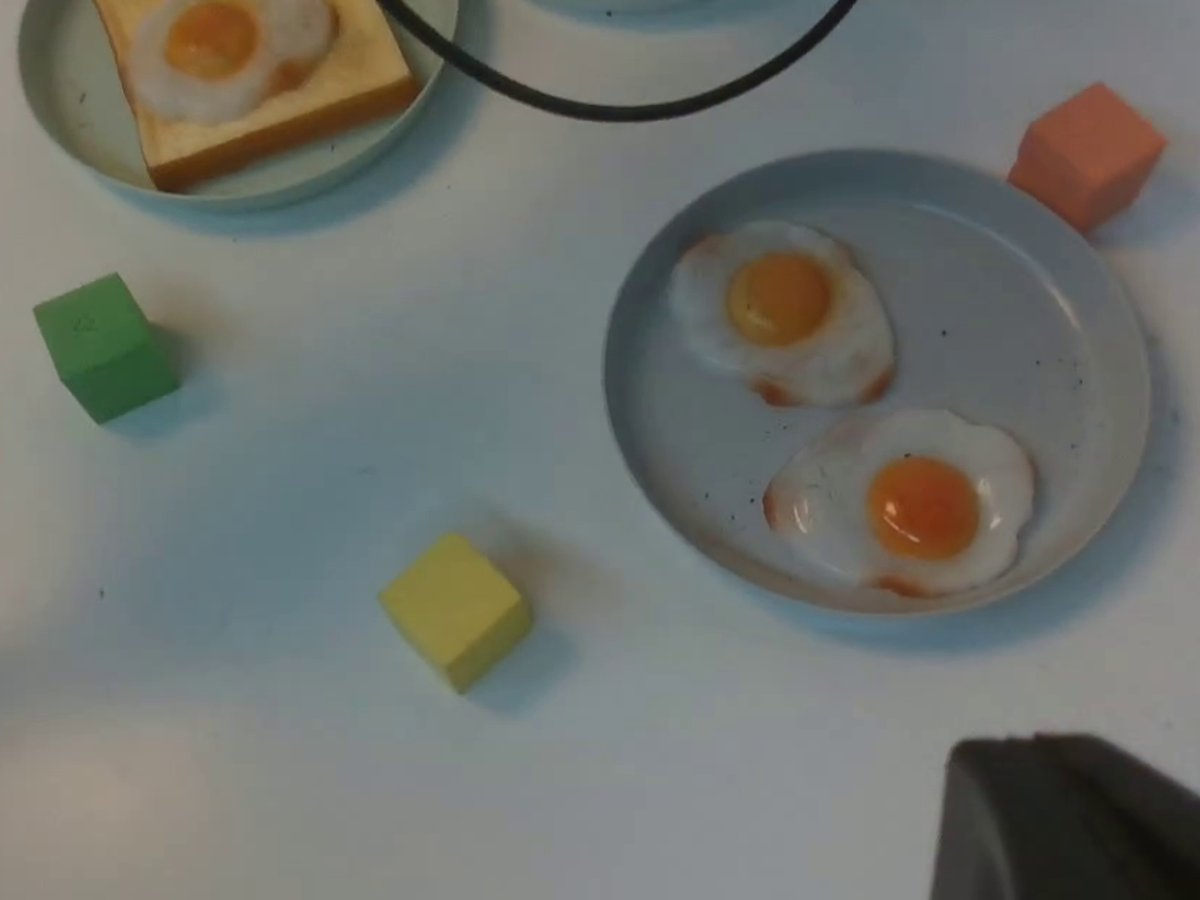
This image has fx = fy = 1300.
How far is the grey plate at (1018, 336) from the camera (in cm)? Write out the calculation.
Real span ≈ 20.0 cm
Opposite edges: (605, 383), (1149, 383)
Span in the image = 1149 − 605 = 544 px
Depth = focal length × real span ÷ span in the image = 1300 × 20.0 ÷ 544 = 47.8 cm
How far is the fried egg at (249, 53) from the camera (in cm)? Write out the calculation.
Real span ≈ 8.5 cm
Opposite edges: (129, 53), (325, 53)
Span in the image = 325 − 129 = 196 px
Depth = focal length × real span ÷ span in the image = 1300 × 8.5 ÷ 196 = 56.4 cm
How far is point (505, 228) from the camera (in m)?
0.547
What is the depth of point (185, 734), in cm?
47.0
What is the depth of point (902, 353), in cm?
50.8
